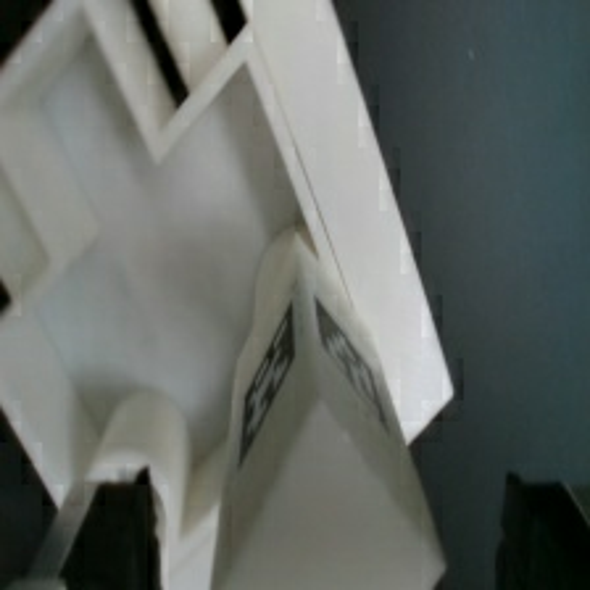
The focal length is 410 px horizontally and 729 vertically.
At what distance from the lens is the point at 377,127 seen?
152mm

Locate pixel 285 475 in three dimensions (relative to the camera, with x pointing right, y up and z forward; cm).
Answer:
(-0.2, -1.8, 7.2)

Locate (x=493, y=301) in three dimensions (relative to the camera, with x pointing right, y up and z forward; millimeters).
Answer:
(79, -3, 169)

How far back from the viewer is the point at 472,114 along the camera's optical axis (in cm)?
15.4

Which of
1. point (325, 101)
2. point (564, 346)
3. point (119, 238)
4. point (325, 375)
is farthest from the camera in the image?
point (564, 346)

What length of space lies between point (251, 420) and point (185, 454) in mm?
71

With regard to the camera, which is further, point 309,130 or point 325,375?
point 309,130

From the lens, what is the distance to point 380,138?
15.3 centimetres

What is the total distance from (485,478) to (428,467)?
0.089 ft

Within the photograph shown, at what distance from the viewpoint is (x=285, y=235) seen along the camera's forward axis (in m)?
0.146

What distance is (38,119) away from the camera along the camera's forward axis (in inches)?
5.26

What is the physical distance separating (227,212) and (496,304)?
0.358 feet

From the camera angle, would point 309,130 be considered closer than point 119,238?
Yes

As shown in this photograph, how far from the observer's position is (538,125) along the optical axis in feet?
0.512

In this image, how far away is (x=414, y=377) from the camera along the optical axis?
5.49 inches

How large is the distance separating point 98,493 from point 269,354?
0.140 ft

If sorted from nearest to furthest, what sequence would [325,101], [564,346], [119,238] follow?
[325,101] → [119,238] → [564,346]

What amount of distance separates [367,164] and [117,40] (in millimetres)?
72

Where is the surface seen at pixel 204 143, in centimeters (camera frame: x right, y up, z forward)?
(-3.3, 2.9, 14.4)

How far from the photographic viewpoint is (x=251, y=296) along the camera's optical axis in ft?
0.512

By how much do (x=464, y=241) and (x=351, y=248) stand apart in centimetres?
5.9

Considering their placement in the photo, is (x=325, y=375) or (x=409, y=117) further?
(x=409, y=117)

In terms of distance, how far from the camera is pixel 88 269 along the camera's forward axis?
0.149m
